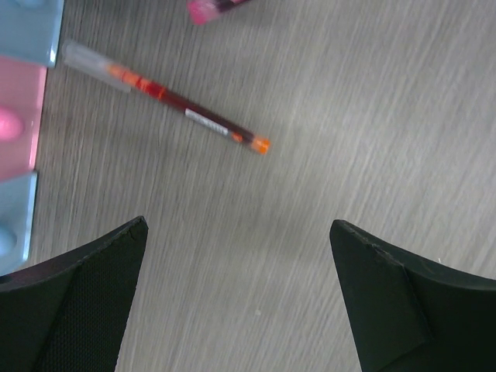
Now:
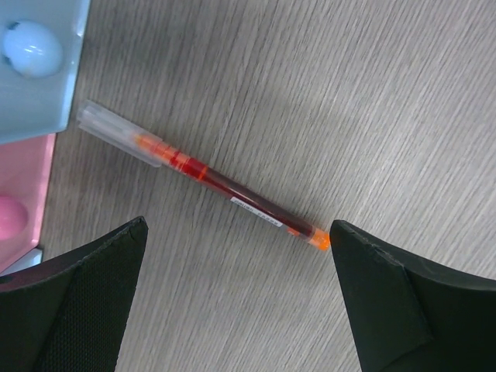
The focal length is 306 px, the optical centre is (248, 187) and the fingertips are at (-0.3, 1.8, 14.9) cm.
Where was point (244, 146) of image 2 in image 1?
[194, 71]
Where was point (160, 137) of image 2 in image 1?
[128, 67]
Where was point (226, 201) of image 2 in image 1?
[184, 118]
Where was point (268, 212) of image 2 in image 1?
[217, 122]
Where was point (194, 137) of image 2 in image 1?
[154, 66]
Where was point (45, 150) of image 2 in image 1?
[38, 84]
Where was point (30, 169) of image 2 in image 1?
[26, 94]
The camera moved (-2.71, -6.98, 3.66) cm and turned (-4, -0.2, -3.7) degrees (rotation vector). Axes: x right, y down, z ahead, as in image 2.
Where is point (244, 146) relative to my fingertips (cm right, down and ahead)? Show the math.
Same point in image 1: (194, 71)
Lens distortion: small
Without the rotation = (194, 71) rotated by (4, 0.2, 3.7) degrees = (202, 43)
Parallax in y = 43 − 146 = -103 px
Pixels from centre = 43 − 187 = -144 px
Depth = (focal length × move down − pixels from centre × move ahead) ÷ parallax = (306 × (-6.98) − (-144) × 3.66) ÷ (-103) = (-2135.88 − (-527.04)) ÷ (-103) = -1608.84 ÷ (-103) = 15.6 cm
Right of the camera = (x − centre x) × depth ÷ focal length = (244 − 248) × 15.6 ÷ 306 = -0.2 cm
Down from the camera = (y − centre y) × depth ÷ focal length = (146 − 187) × 15.6 ÷ 306 = -2.1 cm
From the fingertips = (right, down, depth) − fingertips = (-0.2, -2.1, 15.6) − (-0.3, 1.8, 14.9) = (0.1, -3.9, 0.7) cm
Would closing now pinch that exact spot? no
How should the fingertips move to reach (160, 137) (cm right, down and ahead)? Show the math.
Same point in image 1: (128, 67)
Lens distortion: small
Without the rotation = (128, 67) rotated by (4, 0.2, 3.7) degrees = (134, 34)
Parallax in y = 34 − 137 = -103 px
Pixels from centre = 34 − 187 = -153 px
Depth = (focal length × move down − pixels from centre × move ahead) ÷ parallax = (306 × (-6.98) − (-153) × 3.66) ÷ (-103) = (-2135.88 − (-559.98)) ÷ (-103) = -1575.9 ÷ (-103) = 15.3 cm
Right of the camera = (x − centre x) × depth ÷ focal length = (160 − 248) × 15.3 ÷ 306 = -4.4 cm
Down from the camera = (y − centre y) × depth ÷ focal length = (137 − 187) × 15.3 ÷ 306 = -2.5 cm
From the fingertips = (right, down, depth) − fingertips = (-4.4, -2.5, 15.3) − (-0.3, 1.8, 14.9) = (-4.1, -4.3, 0.4) cm
Would closing now pinch that exact spot? no
